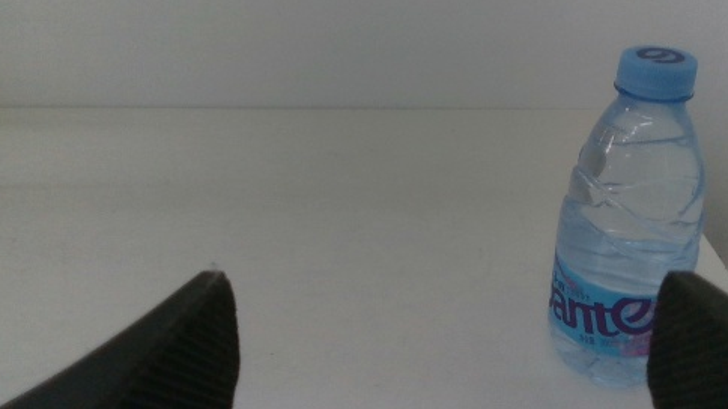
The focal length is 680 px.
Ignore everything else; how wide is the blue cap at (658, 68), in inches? 1.1 in.
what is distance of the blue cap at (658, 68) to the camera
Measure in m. 0.273 m.
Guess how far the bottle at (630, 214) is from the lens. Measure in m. 0.295 m.
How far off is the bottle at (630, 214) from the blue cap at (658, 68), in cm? 6.5 cm.
